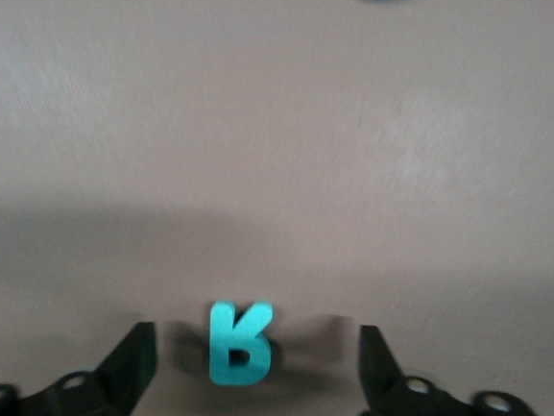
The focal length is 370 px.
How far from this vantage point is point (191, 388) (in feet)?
0.533

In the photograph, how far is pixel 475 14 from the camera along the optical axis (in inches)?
6.19

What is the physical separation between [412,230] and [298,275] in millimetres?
53

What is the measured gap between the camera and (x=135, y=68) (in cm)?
15.6

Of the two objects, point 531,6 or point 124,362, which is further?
point 531,6

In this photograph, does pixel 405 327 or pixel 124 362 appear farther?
pixel 405 327

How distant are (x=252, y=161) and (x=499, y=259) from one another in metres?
0.117

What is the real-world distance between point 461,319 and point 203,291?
4.50 inches

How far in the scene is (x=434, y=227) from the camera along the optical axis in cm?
16.1

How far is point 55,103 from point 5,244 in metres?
0.064

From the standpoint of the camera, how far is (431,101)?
159 millimetres

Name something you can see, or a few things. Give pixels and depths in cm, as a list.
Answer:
- teal letter [239, 345]: 15.5 cm

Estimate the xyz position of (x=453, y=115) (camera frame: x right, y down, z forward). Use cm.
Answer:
(7.7, -4.0, 15.9)

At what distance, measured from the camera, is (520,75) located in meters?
0.159

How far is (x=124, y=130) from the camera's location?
6.19 inches

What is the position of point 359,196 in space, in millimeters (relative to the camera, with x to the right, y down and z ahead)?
(36, -5, 160)

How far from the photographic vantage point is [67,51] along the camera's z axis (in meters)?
0.155
